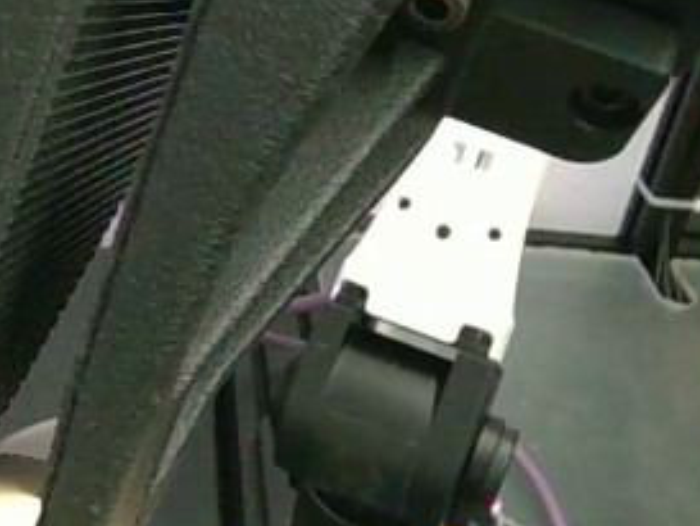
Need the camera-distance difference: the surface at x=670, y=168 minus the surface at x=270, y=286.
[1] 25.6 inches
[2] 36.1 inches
[1]
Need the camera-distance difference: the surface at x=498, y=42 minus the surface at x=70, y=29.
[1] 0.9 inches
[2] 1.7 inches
[2]
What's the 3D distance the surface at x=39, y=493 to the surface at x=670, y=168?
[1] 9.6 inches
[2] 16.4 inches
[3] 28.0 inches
[3]
